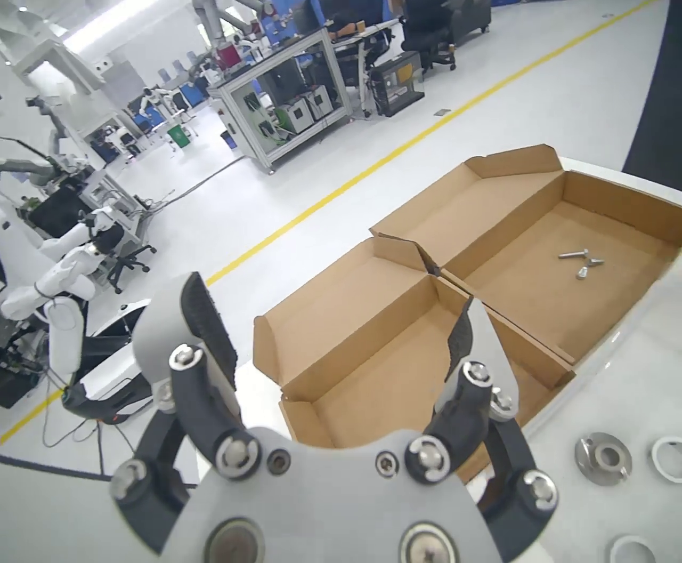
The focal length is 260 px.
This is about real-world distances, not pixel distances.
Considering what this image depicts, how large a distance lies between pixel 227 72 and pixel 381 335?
9.795ft

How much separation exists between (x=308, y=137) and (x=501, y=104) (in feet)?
5.91

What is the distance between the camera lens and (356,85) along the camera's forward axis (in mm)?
2666

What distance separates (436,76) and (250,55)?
6.770 ft

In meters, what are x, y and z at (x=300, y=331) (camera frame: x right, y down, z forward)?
(-0.064, 0.094, 0.514)

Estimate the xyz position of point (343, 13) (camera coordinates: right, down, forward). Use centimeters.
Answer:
(10.1, -247.5, 216.8)

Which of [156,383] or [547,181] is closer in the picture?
[156,383]

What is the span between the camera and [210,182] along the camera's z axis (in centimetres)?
338.1

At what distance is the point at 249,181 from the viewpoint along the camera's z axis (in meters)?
2.90

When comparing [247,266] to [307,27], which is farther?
[307,27]

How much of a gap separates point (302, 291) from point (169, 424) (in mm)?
555

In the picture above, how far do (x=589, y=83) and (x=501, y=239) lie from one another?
2.63 metres

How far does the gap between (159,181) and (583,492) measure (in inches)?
222.81

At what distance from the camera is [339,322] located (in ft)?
1.50

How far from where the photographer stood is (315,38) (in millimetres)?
2273

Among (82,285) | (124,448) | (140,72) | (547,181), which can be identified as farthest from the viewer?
(140,72)

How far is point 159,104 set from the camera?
4701 millimetres

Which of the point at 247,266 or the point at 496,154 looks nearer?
the point at 496,154

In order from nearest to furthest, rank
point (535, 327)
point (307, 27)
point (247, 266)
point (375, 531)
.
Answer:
point (375, 531)
point (535, 327)
point (247, 266)
point (307, 27)

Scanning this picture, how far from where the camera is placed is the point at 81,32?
3.93 m

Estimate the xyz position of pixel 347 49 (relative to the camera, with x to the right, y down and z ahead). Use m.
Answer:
(0.152, -2.404, 2.491)

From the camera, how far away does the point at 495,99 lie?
2.06 meters

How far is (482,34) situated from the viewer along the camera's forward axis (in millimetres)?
3143
